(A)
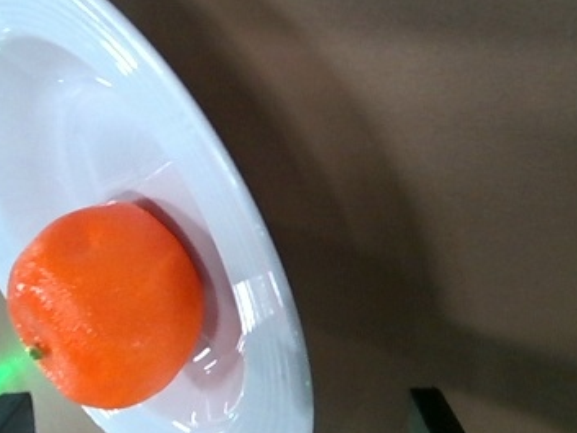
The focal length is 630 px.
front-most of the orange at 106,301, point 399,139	point 399,139
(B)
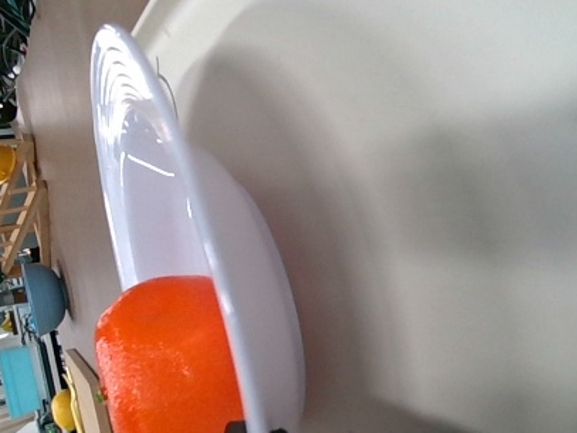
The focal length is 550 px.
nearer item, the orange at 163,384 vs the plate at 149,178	the orange
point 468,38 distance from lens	116 millimeters
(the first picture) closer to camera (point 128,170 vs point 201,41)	point 201,41
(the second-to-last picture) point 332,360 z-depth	214 millimeters
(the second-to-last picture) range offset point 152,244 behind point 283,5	61 millimeters
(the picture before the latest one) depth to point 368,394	209 millimeters
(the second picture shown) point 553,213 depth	104 millimeters
